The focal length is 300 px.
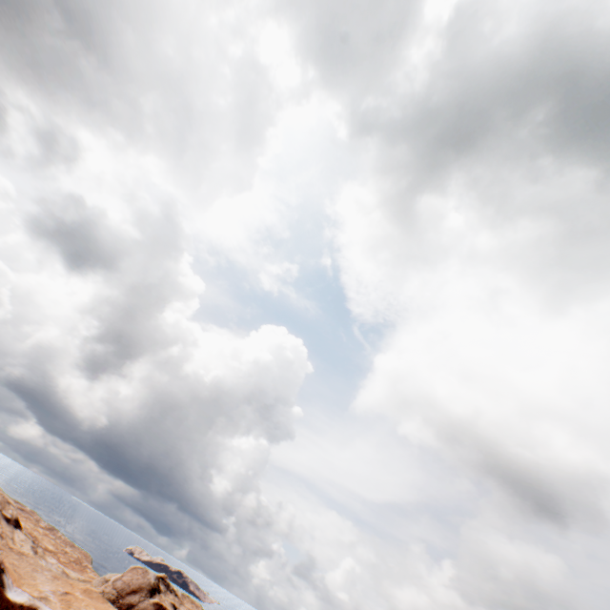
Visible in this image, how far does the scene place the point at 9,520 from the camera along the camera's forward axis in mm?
29875

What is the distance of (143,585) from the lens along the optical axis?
39.0 metres

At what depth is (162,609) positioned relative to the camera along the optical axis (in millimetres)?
36406

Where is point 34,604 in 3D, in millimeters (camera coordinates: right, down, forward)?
(-17608, 19533, 19875)

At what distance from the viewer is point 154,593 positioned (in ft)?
127

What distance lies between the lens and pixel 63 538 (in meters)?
49.5

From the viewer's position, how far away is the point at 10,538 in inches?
1122

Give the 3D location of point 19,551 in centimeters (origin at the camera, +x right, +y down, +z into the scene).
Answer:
(-2618, 2259, 2797)

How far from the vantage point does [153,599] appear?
37844mm

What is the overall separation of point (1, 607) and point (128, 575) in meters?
27.2

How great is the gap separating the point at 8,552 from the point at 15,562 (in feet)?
5.75

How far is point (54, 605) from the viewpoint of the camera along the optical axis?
22266 mm

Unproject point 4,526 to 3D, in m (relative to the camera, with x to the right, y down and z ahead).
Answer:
(-28.33, 20.88, 28.73)

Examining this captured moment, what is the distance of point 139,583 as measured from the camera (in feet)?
129
